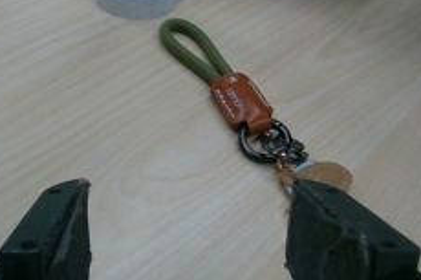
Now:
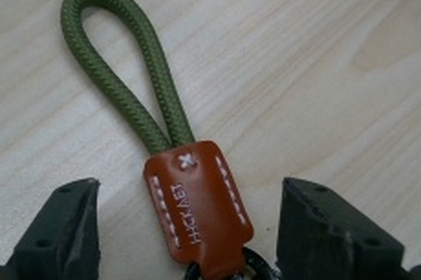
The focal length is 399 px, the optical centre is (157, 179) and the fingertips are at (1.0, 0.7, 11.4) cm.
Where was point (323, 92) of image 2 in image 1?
[303, 66]
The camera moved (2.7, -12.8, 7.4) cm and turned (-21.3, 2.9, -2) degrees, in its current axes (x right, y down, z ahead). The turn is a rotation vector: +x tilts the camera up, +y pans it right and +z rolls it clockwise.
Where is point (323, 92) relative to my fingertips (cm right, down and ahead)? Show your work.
In image 1: (303, 66)
Lens distortion: small
Without the rotation = (303, 66) rotated by (21.3, -2.9, 2) degrees = (314, -112)
Shift in y = -112 − 92 = -204 px
Pixels from centre = -112 − 179 = -291 px
Depth = (focal length × move down − pixels from centre × move ahead) ÷ shift = (399 × (-12.8) − (-291) × 7.4) ÷ (-204) = (-5107.2 − (-2153.4)) ÷ (-204) = -2953.8 ÷ (-204) = 14.5 cm
Right of the camera = (x − centre x) × depth ÷ focal length = (323 − 157) × 14.5 ÷ 399 = 6.0 cm
Down from the camera = (y − centre y) × depth ÷ focal length = (92 − 179) × 14.5 ÷ 399 = -3.2 cm
From the fingertips = (right, down, depth) − fingertips = (6.0, -3.2, 14.5) − (1.0, 0.7, 11.4) = (5.0, -3.9, 3.1) cm
Would closing now pinch that exact spot? no
